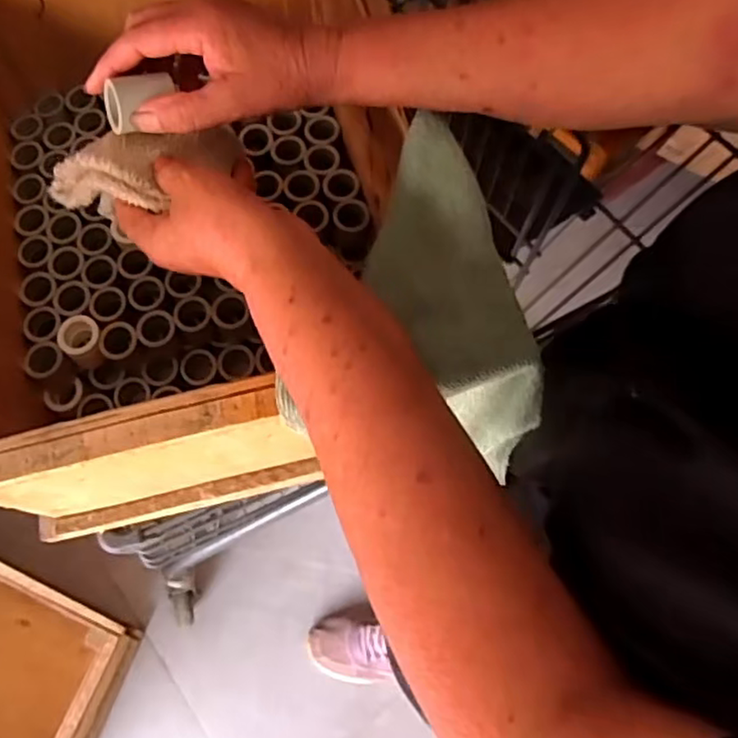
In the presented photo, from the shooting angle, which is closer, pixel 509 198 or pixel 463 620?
pixel 463 620

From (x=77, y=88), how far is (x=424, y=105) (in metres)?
0.402

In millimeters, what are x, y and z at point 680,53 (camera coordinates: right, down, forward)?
(145, -152, 320)

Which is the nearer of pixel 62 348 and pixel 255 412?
pixel 255 412

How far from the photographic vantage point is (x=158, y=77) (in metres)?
0.344

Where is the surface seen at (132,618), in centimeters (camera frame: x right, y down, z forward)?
(-43.0, 44.0, 117.6)

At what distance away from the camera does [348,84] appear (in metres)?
0.349

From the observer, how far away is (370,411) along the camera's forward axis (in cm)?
26.6

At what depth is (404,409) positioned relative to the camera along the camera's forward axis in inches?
10.74

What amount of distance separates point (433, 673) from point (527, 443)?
0.168 meters

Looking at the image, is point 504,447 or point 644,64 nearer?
point 644,64

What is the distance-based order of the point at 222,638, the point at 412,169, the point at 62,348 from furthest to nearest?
the point at 222,638 → the point at 62,348 → the point at 412,169

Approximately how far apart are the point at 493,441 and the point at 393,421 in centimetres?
12.8

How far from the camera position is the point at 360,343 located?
28.0 centimetres

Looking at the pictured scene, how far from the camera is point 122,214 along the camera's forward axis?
1.158 ft

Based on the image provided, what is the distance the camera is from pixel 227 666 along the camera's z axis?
1.190 metres

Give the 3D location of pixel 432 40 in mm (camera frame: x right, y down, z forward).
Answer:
(33, -177, 337)

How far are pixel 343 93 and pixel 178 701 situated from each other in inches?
44.83

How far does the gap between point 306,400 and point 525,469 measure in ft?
0.495

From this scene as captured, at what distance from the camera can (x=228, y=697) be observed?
46.05 inches

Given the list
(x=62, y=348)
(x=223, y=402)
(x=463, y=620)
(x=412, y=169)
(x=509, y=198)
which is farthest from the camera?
(x=509, y=198)

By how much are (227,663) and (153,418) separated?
3.316 feet

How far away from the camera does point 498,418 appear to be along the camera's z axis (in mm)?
367
